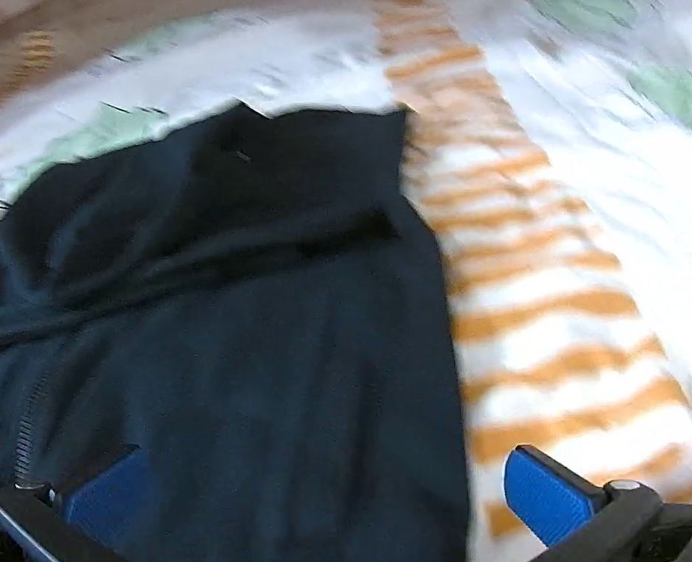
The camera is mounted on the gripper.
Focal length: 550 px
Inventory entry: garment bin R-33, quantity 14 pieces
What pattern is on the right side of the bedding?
Orange and white stripes
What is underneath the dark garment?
A patterned fabric cover
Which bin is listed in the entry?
R-33
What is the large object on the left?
It is a dark piece of clothing, possibly a jacket.
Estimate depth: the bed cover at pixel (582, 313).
0.241 meters
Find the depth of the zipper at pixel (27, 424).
0.256 meters
